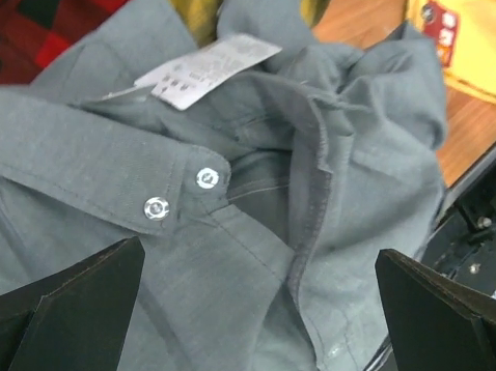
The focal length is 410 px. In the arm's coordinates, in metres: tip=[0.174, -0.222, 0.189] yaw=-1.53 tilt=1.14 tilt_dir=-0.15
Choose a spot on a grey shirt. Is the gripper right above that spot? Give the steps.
Grey shirt: at (317, 143)
Going straight down, the gripper lands at: (215, 264)
Gap right in the picture ≈ 0.040 m
Gap up in the picture ≈ 0.059 m
Picture right, in the arm's axes = (cos(yaw), sin(yaw)) = (cos(-1.53), sin(-1.53)) = (0.041, -0.999)
Picture up, in the arm's axes = (-sin(yaw), cos(yaw)) = (0.999, 0.041)
Move = gap right × picture right + gap up × picture up = 0.040 × (0.041, -0.999) + 0.059 × (0.999, 0.041) = (0.061, -0.038) m
Goal = tip + move = (0.174, -0.222) + (0.061, -0.038) = (0.235, -0.260) m
Length of the move = √(0.061² + (-0.038)²) = 0.072 m
Lined up (within 0.02 m)? 0.072 ≥ 0.02, so no
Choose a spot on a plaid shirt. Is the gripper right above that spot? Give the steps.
Plaid shirt: at (2, 12)
Going straight down, the gripper lands at: (215, 264)
Gap right in the picture ≈ -0.133 m
Gap up in the picture ≈ 0.171 m
Picture right, in the arm's axes = (cos(yaw), sin(yaw)) = (cos(-1.53), sin(-1.53)) = (0.041, -0.999)
Picture up, in the arm's axes = (-sin(yaw), cos(yaw)) = (0.999, 0.041)
Move = gap right × picture right + gap up × picture up = -0.133 × (0.041, -0.999) + 0.171 × (0.999, 0.041) = (0.165, 0.140) m
Goal = tip + move = (0.174, -0.222) + (0.165, 0.140) = (0.339, -0.082) m
Length of the move = √(0.165² + 0.140²) = 0.216 m
Lined up (within 0.02 m)? 0.216 ≥ 0.02, so no
